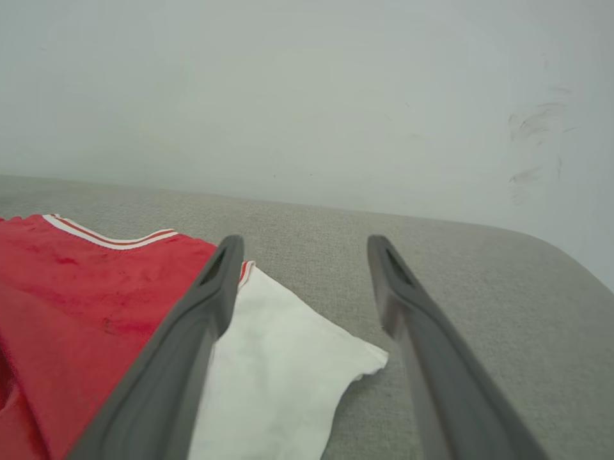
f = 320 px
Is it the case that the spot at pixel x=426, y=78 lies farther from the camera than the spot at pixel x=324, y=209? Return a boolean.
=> True
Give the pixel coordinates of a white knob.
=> No white knob in view.
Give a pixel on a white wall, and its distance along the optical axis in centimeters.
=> x=277, y=95, 51 centimetres
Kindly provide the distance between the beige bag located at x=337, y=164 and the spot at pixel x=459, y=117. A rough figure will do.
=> Beige bag not visible.
